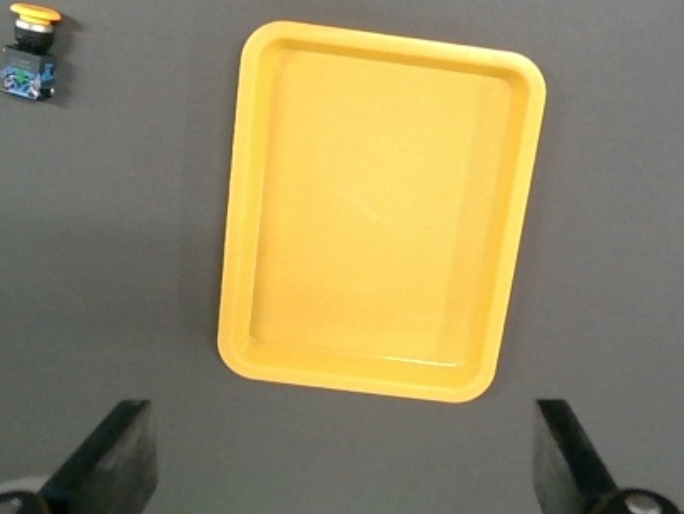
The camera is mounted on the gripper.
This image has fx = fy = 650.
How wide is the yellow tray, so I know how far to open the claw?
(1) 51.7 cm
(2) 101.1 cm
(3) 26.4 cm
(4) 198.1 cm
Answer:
3
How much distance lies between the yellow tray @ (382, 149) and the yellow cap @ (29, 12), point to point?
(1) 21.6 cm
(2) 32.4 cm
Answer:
2
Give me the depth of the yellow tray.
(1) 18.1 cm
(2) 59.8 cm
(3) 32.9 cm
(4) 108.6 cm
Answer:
2
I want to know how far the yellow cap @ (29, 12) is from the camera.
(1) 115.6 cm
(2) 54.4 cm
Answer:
2
